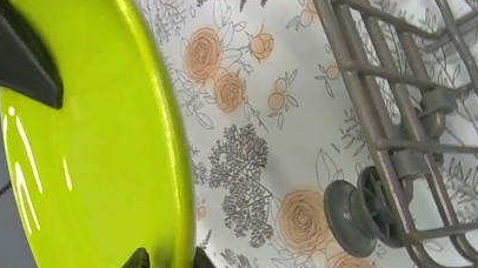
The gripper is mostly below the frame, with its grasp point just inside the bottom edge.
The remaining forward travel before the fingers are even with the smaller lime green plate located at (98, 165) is 5.1 cm.
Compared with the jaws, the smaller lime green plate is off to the left.
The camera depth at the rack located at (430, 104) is 18.8 cm.
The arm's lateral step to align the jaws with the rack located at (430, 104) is 10.6 cm right.
